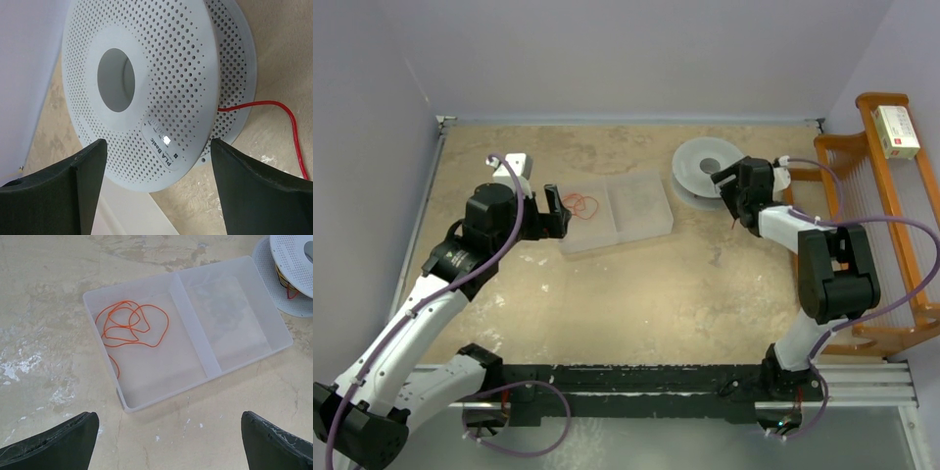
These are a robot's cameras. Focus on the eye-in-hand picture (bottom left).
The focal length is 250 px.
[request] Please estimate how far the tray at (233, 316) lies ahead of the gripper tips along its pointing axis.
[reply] 303 millimeters
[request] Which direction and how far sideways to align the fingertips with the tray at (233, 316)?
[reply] right: 104 millimeters
